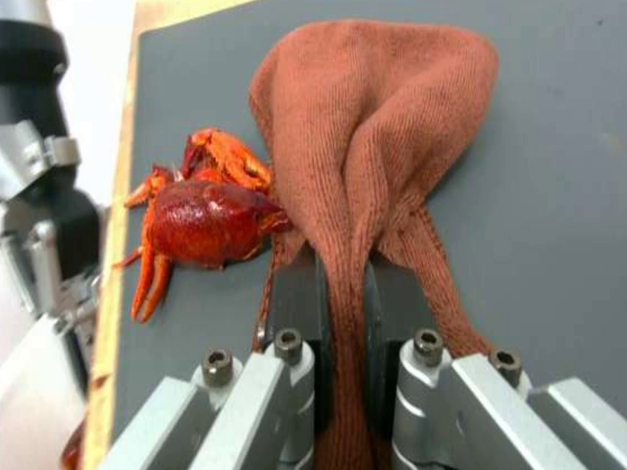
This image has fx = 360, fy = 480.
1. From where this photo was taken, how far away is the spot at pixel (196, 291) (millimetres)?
It's roughly 151 millimetres from the lens.
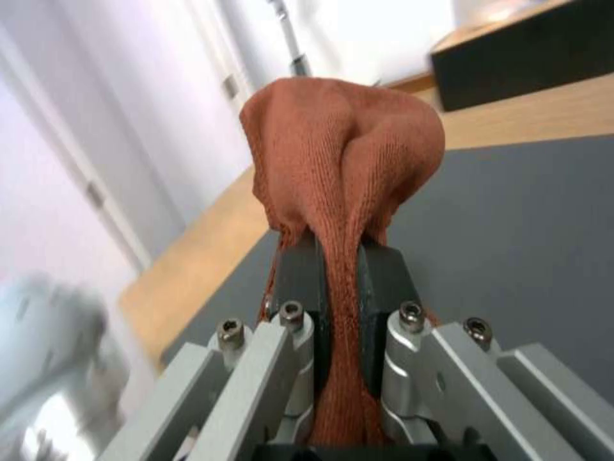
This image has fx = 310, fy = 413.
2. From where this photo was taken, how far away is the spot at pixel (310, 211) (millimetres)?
It's roughly 120 millimetres from the lens.
